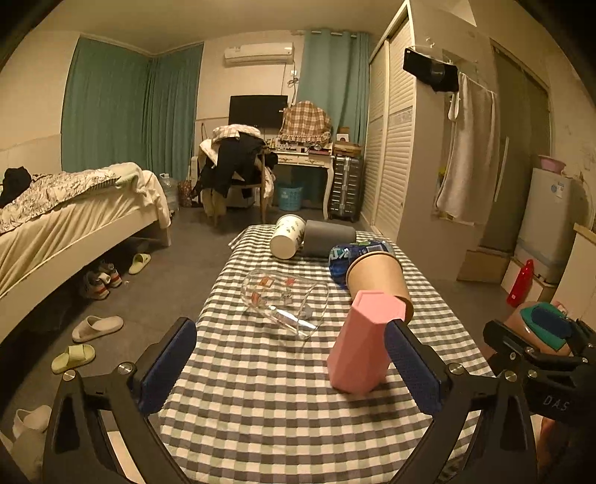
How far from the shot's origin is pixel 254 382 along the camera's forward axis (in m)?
0.203

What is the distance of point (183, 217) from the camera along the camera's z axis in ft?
7.506

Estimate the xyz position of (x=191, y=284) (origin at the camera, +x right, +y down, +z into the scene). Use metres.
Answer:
(-0.560, 0.168, 1.218)

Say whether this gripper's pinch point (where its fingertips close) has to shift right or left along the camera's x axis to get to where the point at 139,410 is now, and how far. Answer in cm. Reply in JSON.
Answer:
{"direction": "left", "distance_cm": 4.3}

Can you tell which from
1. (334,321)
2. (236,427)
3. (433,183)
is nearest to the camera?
(236,427)

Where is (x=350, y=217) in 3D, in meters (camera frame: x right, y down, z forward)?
(0.681, -0.421, 2.488)

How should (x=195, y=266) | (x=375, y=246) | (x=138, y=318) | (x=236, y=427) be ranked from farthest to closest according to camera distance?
1. (x=195, y=266)
2. (x=138, y=318)
3. (x=375, y=246)
4. (x=236, y=427)

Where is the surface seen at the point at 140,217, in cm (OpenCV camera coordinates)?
(-95.4, -24.2, 123.9)

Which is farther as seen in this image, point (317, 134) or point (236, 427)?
point (317, 134)

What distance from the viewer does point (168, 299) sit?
3.506ft

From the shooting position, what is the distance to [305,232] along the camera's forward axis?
441 mm

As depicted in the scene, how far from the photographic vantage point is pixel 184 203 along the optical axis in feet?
8.576

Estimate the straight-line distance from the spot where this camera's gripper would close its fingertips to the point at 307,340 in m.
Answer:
0.153

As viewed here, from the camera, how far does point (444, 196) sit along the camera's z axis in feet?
3.790

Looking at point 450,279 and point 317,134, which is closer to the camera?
point 450,279

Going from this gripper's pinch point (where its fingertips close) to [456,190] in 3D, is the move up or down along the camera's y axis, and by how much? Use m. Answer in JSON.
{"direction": "up", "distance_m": 0.429}

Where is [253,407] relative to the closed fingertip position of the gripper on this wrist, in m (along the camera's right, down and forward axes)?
(-0.033, 0.106, 0.047)

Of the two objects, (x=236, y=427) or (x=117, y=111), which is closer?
(x=236, y=427)

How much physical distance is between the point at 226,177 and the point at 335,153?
128.5 cm

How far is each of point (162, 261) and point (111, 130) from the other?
2.297 metres

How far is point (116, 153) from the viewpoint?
2214 millimetres

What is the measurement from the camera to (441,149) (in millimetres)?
1051

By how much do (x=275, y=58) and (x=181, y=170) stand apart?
203.3 cm

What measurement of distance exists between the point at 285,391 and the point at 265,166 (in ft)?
6.462

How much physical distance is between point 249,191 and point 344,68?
1965 millimetres

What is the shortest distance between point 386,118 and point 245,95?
178.2 cm

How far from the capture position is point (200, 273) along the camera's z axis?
132.9cm
